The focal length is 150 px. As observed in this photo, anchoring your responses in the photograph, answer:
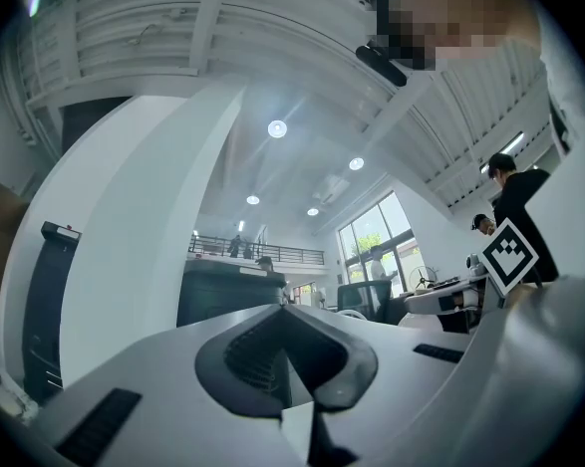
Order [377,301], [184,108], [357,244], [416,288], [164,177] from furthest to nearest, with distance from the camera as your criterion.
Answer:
[357,244] → [416,288] → [377,301] → [184,108] → [164,177]

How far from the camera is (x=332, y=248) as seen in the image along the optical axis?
24.392ft

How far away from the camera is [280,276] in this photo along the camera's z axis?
0.688 m

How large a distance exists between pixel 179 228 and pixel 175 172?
0.490ft

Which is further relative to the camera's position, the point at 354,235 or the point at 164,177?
the point at 354,235

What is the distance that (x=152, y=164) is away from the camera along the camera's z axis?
28.6 centimetres

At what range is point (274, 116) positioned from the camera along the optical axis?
1130mm

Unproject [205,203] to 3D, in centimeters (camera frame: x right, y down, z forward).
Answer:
(-368.8, -127.0, 575.3)

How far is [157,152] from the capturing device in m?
0.305

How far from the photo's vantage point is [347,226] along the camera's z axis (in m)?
7.245

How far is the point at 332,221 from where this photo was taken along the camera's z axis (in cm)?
731.5

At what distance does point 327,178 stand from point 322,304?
17.813 feet

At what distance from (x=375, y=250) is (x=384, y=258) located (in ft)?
1.534

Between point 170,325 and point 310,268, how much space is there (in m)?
7.203

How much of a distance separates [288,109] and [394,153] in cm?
163.7

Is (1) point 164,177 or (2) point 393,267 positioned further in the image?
(2) point 393,267

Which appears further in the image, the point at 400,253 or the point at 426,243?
the point at 400,253

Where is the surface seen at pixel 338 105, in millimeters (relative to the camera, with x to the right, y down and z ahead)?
(486, -1324, 1228)

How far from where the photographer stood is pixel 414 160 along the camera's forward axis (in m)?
1.860

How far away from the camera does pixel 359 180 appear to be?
5.394 meters

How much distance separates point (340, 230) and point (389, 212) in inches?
105.32

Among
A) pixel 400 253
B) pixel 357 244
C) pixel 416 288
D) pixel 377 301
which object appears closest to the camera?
pixel 377 301

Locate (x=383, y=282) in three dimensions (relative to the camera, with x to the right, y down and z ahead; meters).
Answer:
(0.689, 0.372, 1.022)
